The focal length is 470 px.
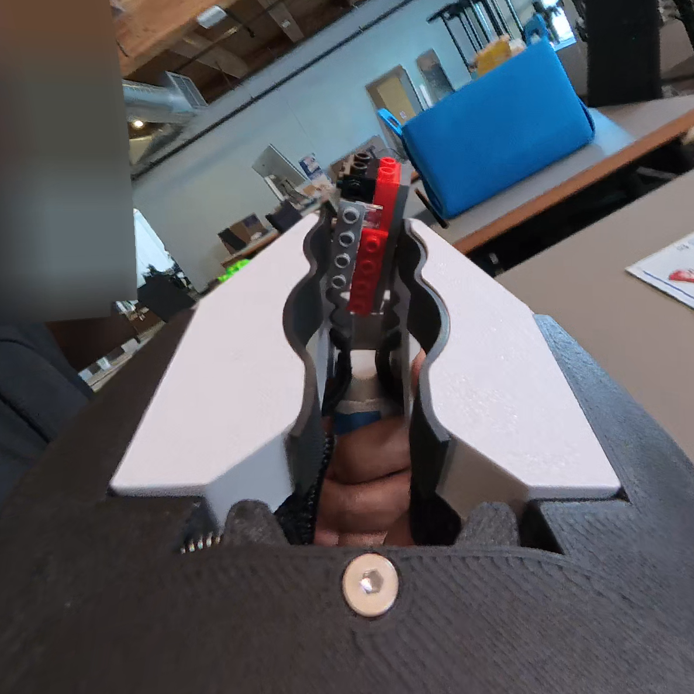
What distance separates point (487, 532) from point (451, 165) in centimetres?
111.7

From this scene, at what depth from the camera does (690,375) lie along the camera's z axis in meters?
0.263

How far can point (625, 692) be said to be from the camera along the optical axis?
49mm

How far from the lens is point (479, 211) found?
106.7 centimetres

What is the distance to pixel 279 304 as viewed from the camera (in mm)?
96

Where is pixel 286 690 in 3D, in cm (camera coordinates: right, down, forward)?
(-0.5, 3.0, 5.0)

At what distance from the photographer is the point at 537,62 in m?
0.918

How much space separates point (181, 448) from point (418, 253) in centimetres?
6.9

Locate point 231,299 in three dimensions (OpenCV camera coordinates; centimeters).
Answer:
(-2.3, -1.1, 9.8)

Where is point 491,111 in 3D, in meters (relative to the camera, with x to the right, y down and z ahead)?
(0.333, -0.547, 0.979)

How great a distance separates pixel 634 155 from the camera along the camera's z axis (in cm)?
85.8

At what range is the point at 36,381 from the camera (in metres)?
0.307

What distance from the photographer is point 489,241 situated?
1.018m

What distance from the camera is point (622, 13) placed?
108.2cm

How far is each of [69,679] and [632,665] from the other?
5.3cm
